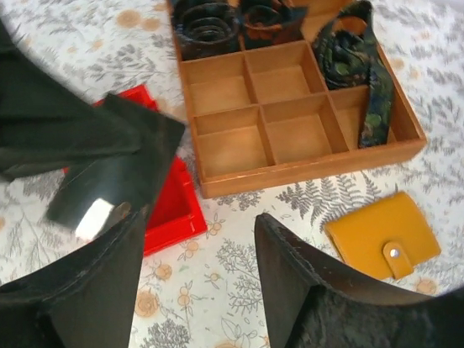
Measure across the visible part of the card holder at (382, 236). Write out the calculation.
Actual size ≈ 8.2 cm
Edge pixels: (368, 206), (399, 277)
Apparent size = √((399 − 368)² + (277 − 206)²) = 77 px
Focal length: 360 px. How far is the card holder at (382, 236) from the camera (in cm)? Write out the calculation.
Depth = focal length × actual size / apparent size = 360 × 8.2 / 77 = 38.3 cm
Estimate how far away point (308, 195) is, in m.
0.438
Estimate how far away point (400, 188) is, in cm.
43.4
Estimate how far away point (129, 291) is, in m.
0.118
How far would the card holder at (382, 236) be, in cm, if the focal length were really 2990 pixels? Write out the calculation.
Depth = focal length × actual size / apparent size = 2990 × 8.2 / 77 = 318.4 cm
